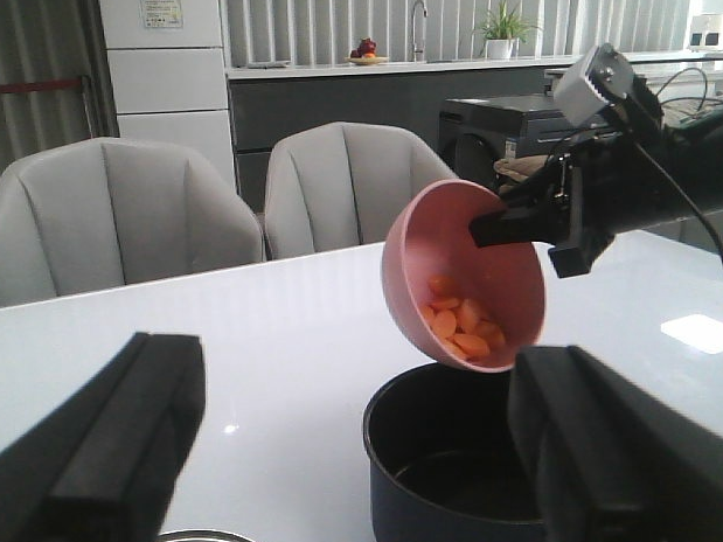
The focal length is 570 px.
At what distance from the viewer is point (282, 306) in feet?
2.54

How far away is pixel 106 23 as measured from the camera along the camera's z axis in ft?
9.04

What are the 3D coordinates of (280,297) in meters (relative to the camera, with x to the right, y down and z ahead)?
(-0.112, 0.036, 0.800)

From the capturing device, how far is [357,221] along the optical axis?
51.22 inches

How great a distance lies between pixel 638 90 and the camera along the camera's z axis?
0.34m

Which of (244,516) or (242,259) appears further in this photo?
(242,259)

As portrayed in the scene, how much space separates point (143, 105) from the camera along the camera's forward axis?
296.7 centimetres

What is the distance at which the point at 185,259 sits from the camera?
1128mm

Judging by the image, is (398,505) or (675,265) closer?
(398,505)

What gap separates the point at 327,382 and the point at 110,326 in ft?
1.03

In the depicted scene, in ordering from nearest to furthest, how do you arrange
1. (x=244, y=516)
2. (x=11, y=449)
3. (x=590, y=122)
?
(x=11, y=449) < (x=590, y=122) < (x=244, y=516)

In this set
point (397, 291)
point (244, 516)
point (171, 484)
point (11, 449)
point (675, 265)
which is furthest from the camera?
point (675, 265)

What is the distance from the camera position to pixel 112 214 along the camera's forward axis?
1103 millimetres

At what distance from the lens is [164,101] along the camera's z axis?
2982 millimetres

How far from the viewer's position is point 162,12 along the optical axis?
2.79 metres

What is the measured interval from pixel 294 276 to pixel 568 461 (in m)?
0.80

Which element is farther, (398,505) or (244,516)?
(244,516)

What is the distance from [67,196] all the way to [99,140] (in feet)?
0.46

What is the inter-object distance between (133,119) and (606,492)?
3.26 meters

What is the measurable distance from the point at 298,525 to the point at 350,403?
154 mm

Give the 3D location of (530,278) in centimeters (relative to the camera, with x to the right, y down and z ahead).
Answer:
(12.5, 0.5, 42.4)

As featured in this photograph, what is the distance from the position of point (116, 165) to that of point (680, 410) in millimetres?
1004

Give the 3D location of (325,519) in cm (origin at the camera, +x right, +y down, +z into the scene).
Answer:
(-2.7, 18.1, 43.2)
